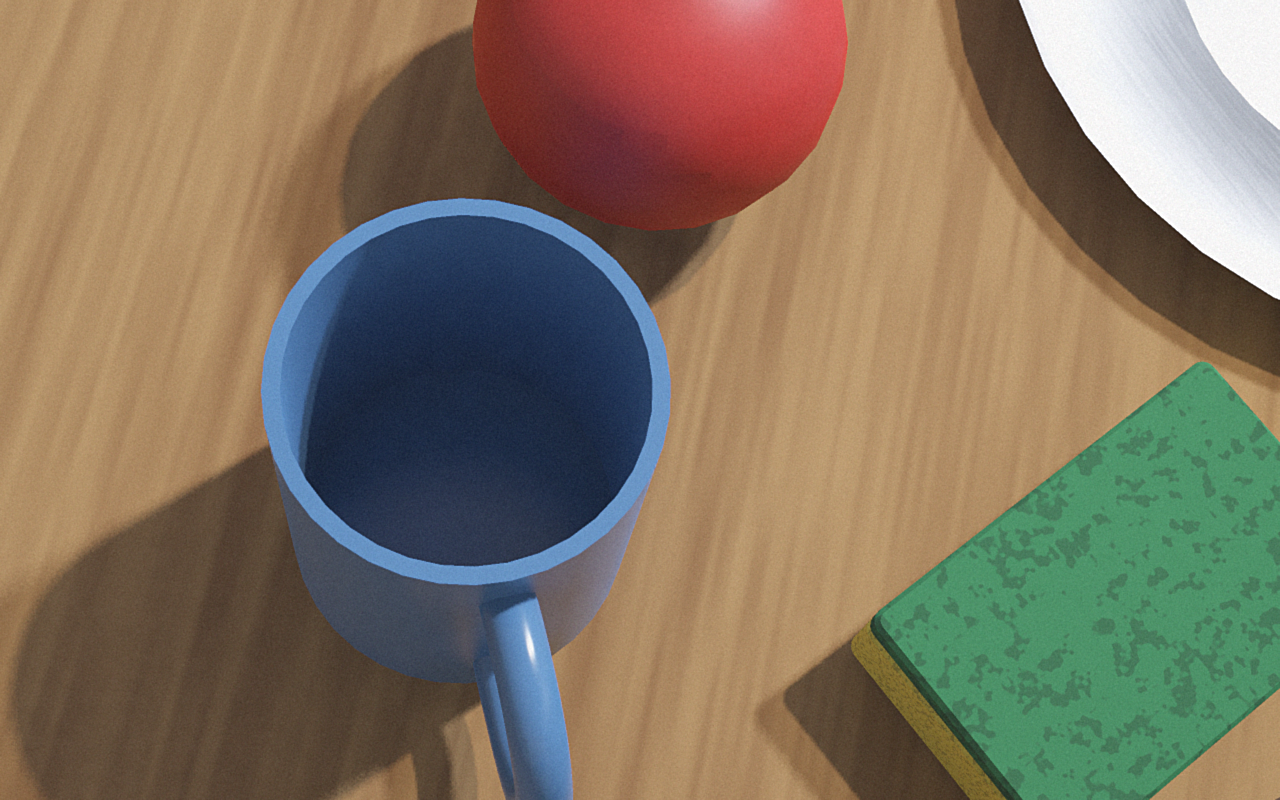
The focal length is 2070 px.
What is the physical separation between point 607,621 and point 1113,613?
0.099 m

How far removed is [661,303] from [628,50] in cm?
7.1

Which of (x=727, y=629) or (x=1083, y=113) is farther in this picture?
(x=1083, y=113)

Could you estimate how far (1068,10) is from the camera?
455mm

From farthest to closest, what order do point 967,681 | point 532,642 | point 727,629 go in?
point 727,629 > point 967,681 > point 532,642

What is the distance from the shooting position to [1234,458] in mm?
412

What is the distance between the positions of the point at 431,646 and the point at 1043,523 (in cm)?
12.1

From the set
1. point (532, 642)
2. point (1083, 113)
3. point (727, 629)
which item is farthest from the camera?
point (1083, 113)

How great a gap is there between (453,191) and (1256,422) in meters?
0.173

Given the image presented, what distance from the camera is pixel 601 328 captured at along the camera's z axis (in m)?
0.370

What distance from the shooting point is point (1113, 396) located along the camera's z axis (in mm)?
442

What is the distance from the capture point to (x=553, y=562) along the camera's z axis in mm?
333

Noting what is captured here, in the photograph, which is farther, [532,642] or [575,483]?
[575,483]

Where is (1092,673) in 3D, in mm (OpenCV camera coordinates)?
(86, 52, 395)

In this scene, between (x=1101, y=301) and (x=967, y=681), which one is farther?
(x=1101, y=301)

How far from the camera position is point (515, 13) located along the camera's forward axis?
1.291 ft

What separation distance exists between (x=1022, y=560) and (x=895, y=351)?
60mm

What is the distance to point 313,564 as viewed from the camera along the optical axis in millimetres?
370

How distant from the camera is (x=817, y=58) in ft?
1.305

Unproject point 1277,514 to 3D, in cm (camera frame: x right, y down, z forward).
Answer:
(12.6, 2.3, 40.9)

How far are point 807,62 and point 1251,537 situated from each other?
12.7 cm

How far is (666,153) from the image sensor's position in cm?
39.2

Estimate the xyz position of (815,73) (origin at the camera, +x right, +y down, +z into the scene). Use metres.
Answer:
(0.034, -0.063, 0.398)
